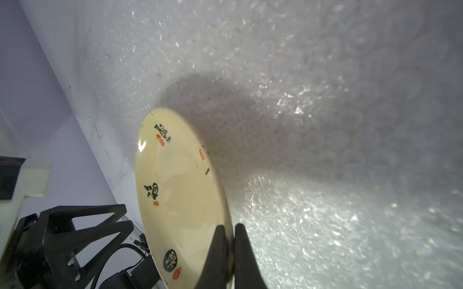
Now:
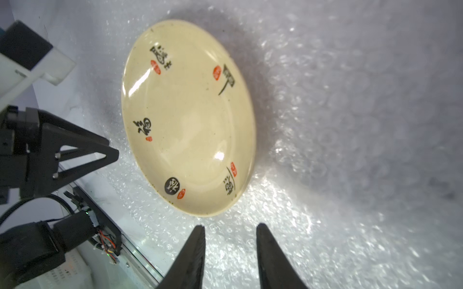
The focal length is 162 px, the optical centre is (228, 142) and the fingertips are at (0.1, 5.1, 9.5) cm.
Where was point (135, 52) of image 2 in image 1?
[143, 129]
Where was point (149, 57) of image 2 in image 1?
[154, 132]
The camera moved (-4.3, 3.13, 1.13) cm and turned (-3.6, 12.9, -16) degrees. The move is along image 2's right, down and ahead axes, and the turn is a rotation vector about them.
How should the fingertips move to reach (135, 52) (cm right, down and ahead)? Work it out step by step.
Same point in image 1: (143, 129)
Lens distortion: small, but non-square pixels can throw off triangulation
Estimated depth: about 14.4 cm
Right of the camera: about -8.3 cm
Down from the camera: about -7.5 cm
From the fingertips = (right, down, depth) - fingertips = (-8.3, -7.5, 14.4) - (0.1, 5.1, 9.5) = (-8.4, -12.6, 4.9) cm
Is that point where the fingertips would close? no
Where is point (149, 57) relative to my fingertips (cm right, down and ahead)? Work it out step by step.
Same point in image 1: (154, 132)
Lens distortion: small, but non-square pixels can throw off triangulation
Estimated depth: about 14.1 cm
Right of the camera: about -6.9 cm
Down from the camera: about -6.9 cm
From the fingertips = (right, down, depth) - fingertips = (-6.9, -6.9, 14.1) - (0.1, 5.1, 9.5) = (-7.0, -12.0, 4.6) cm
Is that point where the fingertips would close? no
